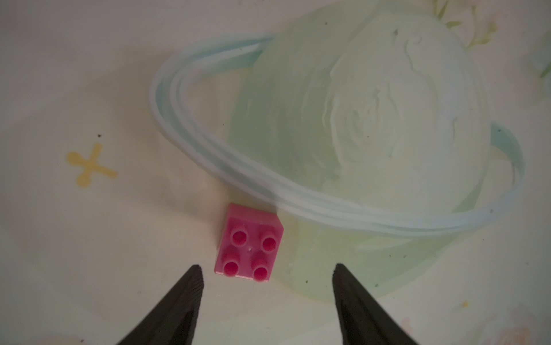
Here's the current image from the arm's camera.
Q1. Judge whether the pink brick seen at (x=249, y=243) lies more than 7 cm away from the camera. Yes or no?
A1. Yes.

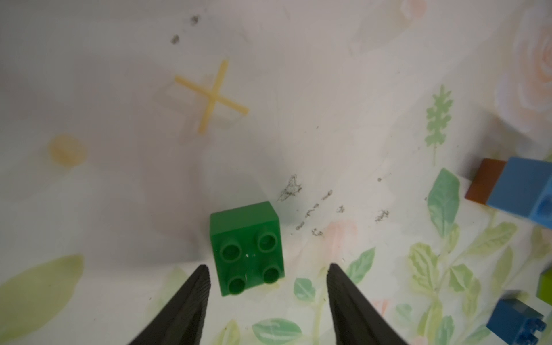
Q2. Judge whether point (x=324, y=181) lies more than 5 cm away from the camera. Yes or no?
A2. Yes.

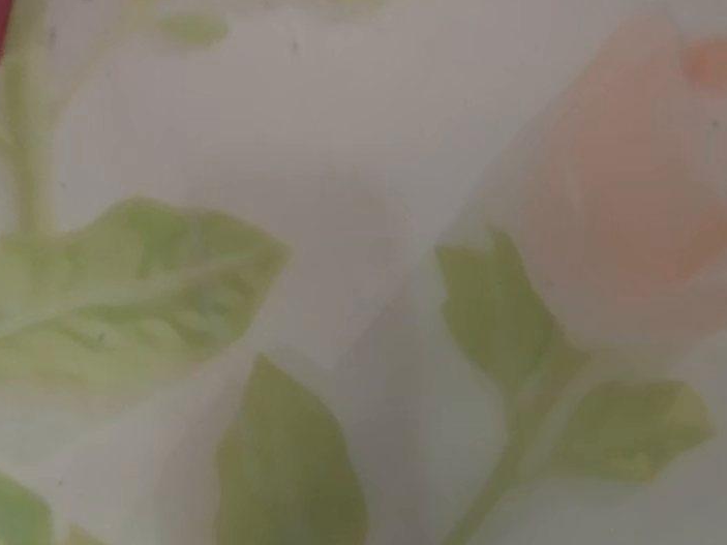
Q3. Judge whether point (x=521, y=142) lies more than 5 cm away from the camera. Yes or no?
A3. Yes.

